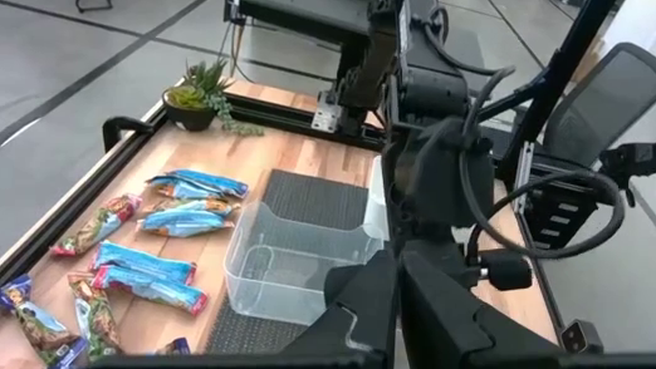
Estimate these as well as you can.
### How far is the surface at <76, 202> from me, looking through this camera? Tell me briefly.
The surface at <76, 202> is at a depth of 55.5 cm.

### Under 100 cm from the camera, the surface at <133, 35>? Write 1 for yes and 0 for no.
0

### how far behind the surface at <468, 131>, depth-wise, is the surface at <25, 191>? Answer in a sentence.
The distance from the camera to the surface at <25, 191> exceeds that to the surface at <468, 131> by 132.4 cm.

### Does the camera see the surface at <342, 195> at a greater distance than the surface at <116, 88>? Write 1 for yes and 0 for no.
0

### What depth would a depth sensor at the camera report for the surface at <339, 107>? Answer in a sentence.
Judging by eye, the surface at <339, 107> is 84.3 cm from the camera.

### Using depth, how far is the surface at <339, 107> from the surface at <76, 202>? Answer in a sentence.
The distance separating the surface at <339, 107> and the surface at <76, 202> is roughly 49.2 cm.

